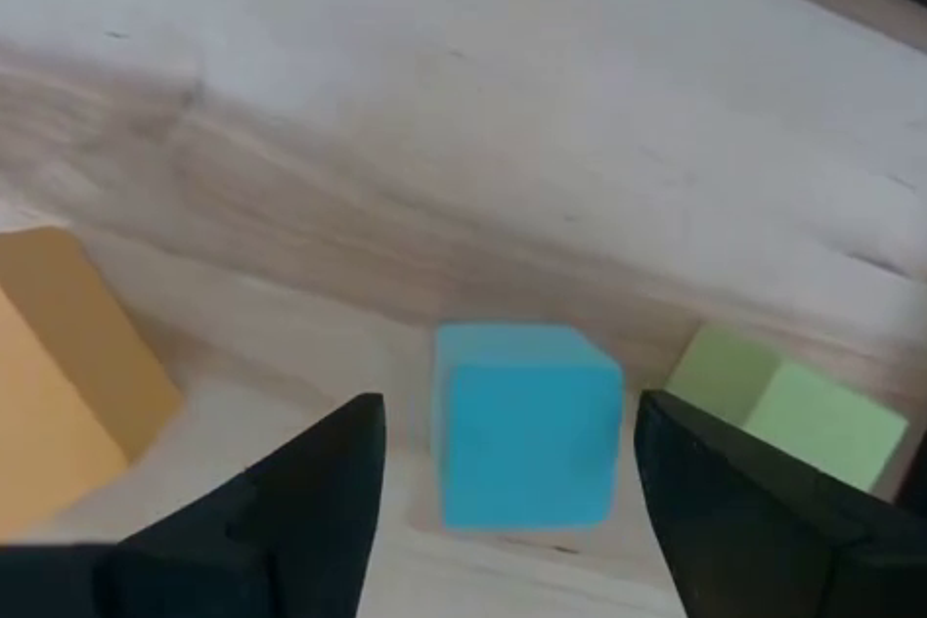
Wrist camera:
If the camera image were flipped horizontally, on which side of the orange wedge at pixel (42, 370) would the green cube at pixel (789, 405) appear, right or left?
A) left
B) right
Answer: A
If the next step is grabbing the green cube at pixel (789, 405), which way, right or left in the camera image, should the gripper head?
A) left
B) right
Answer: B
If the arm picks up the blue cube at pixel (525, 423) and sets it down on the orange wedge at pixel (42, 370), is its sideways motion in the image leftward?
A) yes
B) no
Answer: A
